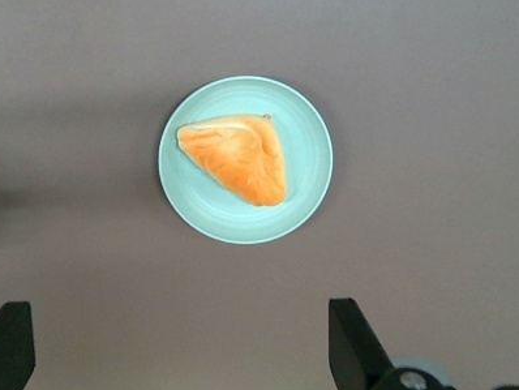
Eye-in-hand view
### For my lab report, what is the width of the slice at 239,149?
Around 9.7 cm.

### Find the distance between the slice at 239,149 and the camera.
Around 55.6 cm.

